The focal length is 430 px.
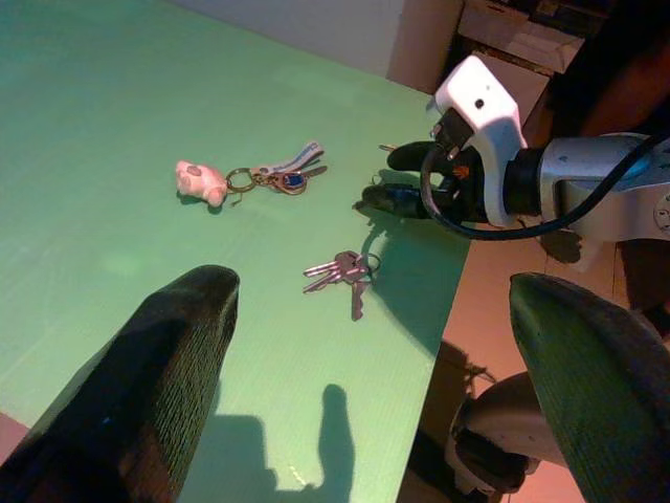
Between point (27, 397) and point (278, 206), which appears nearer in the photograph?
point (27, 397)

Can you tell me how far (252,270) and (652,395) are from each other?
27.6cm

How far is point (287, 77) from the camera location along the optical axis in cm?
48.0

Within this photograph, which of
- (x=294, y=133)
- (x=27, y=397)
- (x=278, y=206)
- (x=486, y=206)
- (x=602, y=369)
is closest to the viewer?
(x=602, y=369)

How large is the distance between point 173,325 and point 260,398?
208mm

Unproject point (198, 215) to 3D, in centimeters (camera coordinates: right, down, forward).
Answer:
(-11.0, -3.1, 33.8)

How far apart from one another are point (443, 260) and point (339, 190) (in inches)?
4.30

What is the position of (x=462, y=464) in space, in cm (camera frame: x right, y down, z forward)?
(17.3, 29.1, 59.0)

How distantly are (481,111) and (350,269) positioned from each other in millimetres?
144

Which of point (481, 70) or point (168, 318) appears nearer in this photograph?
point (168, 318)

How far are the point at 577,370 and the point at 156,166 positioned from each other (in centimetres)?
36.1

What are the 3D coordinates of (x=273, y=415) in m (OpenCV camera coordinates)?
(-0.038, 0.097, 0.257)

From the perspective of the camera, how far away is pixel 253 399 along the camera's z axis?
26.1 cm

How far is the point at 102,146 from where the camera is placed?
368 mm

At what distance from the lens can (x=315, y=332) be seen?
29.4 cm

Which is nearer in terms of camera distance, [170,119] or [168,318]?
[168,318]

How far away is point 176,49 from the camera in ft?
1.58

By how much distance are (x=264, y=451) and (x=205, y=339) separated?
0.19 m

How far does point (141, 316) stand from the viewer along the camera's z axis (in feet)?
0.24

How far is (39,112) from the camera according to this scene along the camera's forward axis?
1.253ft

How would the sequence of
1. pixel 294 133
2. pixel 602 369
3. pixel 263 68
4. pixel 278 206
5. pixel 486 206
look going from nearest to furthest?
pixel 602 369
pixel 486 206
pixel 278 206
pixel 294 133
pixel 263 68

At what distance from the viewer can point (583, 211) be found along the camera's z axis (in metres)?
0.24

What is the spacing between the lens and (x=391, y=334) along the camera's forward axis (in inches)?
11.92
